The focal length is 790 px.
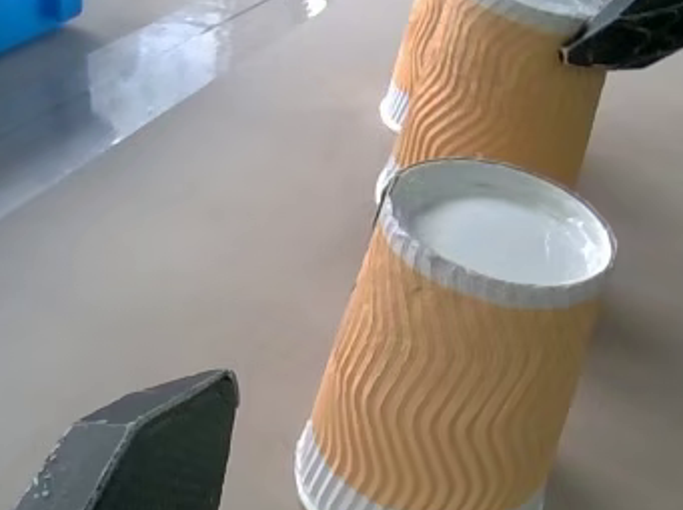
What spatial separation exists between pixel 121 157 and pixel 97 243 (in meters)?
0.062

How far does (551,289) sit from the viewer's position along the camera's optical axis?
16.0 centimetres

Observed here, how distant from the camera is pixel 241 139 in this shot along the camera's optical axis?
1.208ft

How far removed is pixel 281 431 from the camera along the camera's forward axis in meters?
0.225

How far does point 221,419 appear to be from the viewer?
0.099m

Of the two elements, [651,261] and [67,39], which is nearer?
[651,261]

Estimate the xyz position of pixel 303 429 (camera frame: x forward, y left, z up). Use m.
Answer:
(0.218, 0.010, -0.048)

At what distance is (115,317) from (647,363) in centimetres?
18.3

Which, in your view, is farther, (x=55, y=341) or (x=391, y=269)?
(x=55, y=341)

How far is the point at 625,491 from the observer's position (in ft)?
0.727

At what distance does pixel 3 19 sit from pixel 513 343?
1.034 ft

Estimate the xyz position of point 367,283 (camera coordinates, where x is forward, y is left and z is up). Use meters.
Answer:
(0.179, -0.006, -0.006)

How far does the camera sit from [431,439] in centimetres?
16.9

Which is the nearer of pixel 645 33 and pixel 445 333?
pixel 445 333

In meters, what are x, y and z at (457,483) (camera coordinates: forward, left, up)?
(0.175, -0.026, -0.052)

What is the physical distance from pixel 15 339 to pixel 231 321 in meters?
0.063

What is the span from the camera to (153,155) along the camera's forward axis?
0.346 m

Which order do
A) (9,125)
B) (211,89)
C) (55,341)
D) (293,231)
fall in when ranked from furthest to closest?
(211,89) → (9,125) → (293,231) → (55,341)

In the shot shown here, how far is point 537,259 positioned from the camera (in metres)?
0.172

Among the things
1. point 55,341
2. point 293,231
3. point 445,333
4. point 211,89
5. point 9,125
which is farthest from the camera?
point 211,89

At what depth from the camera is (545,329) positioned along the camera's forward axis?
162 millimetres

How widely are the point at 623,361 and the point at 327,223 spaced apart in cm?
12.6

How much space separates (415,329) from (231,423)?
6.9 cm
